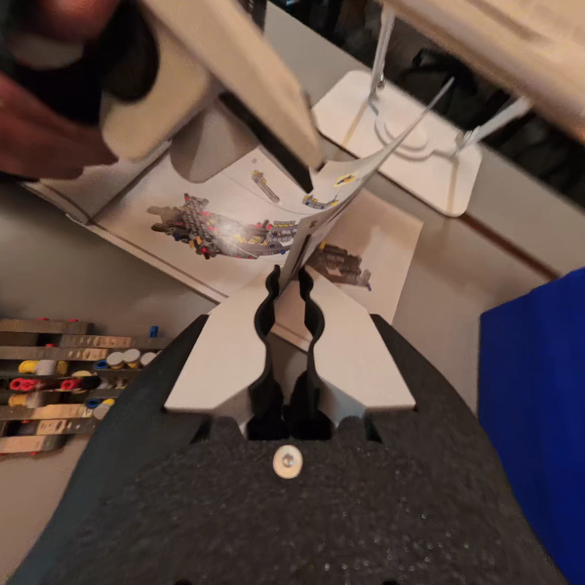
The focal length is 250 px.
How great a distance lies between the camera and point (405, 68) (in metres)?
1.713

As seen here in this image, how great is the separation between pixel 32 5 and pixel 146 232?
0.142m

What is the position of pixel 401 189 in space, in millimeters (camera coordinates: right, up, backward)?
(130, 124, -294)

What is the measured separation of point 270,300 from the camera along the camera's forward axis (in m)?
0.104

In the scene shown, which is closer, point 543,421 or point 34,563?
point 34,563

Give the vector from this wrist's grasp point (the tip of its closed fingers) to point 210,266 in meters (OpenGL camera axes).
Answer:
(-0.066, 0.006, -0.048)

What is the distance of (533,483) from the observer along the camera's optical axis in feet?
0.515

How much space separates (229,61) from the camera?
6.7 cm

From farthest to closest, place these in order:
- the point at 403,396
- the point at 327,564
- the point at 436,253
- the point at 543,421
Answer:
1. the point at 436,253
2. the point at 543,421
3. the point at 403,396
4. the point at 327,564

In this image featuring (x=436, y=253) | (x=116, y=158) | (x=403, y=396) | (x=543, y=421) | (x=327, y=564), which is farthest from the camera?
(x=436, y=253)

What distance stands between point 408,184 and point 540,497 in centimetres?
29.3

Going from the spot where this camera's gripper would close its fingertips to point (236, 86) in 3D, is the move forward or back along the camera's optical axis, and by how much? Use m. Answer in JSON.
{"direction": "back", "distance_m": 0.082}

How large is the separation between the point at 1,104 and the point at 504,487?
0.639 ft

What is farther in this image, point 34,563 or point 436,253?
point 436,253

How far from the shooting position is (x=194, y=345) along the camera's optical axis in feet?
0.269

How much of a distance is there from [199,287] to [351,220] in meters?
0.164

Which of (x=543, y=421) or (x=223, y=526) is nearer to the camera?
(x=223, y=526)

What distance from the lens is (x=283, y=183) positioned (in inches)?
9.81

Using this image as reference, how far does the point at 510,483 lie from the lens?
6.66 inches

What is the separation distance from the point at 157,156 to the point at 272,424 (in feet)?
0.793

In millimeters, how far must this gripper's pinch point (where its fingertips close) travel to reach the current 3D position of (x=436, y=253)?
200

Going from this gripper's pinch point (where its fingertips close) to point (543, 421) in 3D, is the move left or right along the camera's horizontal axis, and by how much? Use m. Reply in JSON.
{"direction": "right", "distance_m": 0.169}

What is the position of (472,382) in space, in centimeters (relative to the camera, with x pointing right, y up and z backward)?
(16.4, -8.2, -22.4)

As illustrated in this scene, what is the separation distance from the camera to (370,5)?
76.09 inches

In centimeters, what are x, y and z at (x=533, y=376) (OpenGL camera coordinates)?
(17.8, -6.2, -18.2)

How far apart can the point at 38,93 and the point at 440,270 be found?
308 millimetres

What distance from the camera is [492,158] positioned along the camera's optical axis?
0.364m
